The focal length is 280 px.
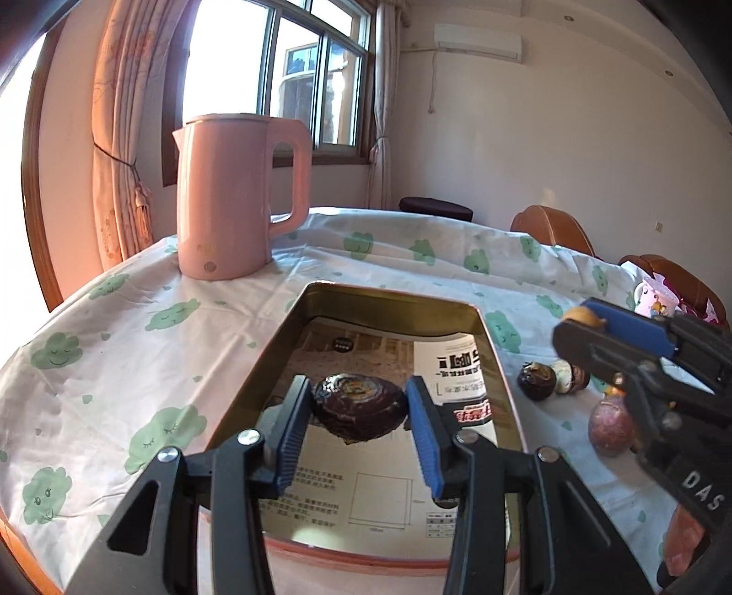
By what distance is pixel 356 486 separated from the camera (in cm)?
13.3

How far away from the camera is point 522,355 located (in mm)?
243

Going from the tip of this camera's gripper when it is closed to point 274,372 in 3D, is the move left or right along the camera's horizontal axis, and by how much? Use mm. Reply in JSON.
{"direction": "left", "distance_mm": 57}

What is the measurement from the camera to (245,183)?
29.9cm

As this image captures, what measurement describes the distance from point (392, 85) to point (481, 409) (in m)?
2.493

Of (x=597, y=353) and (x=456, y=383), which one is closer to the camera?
(x=597, y=353)

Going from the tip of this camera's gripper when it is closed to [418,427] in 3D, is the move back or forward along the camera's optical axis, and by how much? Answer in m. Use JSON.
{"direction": "back", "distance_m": 0.038}

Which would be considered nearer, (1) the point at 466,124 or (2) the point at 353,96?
(2) the point at 353,96

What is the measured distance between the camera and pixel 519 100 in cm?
157.8

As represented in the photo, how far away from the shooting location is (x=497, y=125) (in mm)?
1792

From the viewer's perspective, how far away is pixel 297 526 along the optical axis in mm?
109

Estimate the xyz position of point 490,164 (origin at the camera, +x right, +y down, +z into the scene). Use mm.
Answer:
(1154, -1295, 1998)

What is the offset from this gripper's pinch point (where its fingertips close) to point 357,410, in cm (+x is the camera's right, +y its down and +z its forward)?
(0.0, 0.3, -2.7)

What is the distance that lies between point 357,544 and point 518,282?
0.410m

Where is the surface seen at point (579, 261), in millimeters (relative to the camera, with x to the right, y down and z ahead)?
(429, -101, 408)

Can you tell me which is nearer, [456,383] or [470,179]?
[456,383]

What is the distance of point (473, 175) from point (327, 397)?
101.28 inches

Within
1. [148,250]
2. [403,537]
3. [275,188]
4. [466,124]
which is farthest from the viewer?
[466,124]

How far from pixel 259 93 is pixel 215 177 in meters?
1.266

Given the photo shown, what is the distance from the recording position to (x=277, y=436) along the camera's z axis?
77mm

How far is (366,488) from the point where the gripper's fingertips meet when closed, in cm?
6.2

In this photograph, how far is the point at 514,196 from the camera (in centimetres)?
202.8

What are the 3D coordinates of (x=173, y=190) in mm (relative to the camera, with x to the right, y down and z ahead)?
(-688, -460, 804)

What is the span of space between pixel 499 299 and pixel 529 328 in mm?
72

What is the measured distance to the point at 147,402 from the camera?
15.7 cm

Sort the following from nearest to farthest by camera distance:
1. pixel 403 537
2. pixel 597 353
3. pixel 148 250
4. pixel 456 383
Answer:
pixel 597 353 < pixel 403 537 < pixel 456 383 < pixel 148 250

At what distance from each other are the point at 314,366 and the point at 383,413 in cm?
11.8
